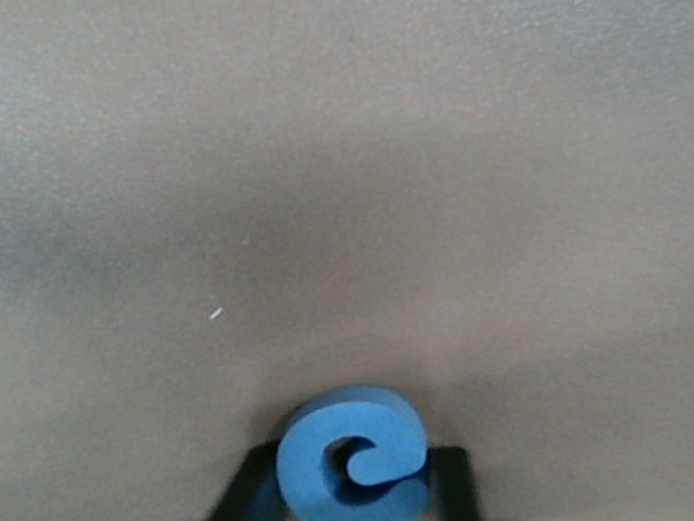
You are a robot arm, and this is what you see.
How far from the camera would you say the blue round letter at (352,466) is? -> 15.1 cm
Compute the depth of the surface at (540,298) in camera coordinates. -> 14.7 cm
The surface at (400,6) or the surface at (575,495): which one is nearer the camera? -> the surface at (400,6)
